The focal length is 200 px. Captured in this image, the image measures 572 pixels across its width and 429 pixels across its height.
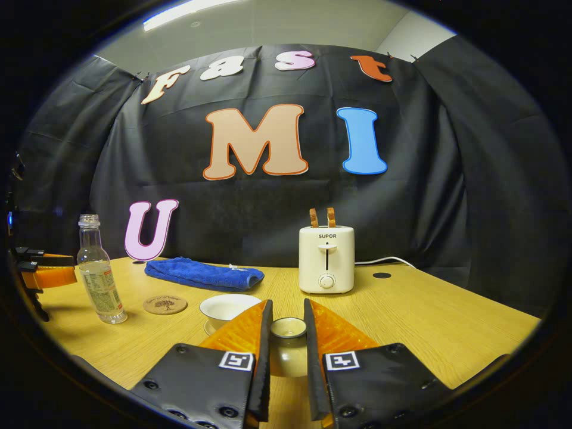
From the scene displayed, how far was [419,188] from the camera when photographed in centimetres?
62.1

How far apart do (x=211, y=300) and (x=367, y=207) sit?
0.615 metres

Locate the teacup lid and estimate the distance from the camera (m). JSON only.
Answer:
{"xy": [288, 348], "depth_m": 0.083}

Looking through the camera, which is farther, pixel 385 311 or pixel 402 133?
pixel 402 133

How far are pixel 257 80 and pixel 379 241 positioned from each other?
980 millimetres

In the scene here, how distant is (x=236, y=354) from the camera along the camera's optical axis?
0.194 ft

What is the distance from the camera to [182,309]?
296 millimetres

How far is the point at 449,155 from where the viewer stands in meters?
0.518

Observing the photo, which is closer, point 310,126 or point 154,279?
point 154,279

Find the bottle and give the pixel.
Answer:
[99, 280]

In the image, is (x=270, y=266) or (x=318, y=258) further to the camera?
(x=270, y=266)

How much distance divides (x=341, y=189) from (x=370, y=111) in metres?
0.436

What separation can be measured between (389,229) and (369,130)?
462mm

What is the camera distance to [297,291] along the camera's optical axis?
461 mm

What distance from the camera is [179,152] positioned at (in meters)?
0.728

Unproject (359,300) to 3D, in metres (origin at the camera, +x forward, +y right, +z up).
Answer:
(0.363, 0.162, -0.215)

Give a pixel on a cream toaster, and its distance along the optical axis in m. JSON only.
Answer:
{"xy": [326, 259], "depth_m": 0.409}

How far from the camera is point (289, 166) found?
0.690 meters

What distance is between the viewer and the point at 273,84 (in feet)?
2.276

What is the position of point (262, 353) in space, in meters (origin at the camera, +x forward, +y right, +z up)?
(0.065, -0.011, -0.071)

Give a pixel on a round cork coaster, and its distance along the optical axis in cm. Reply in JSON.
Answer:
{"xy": [165, 304], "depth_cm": 30.1}

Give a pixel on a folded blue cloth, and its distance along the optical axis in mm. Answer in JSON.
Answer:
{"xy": [201, 274], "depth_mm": 456}
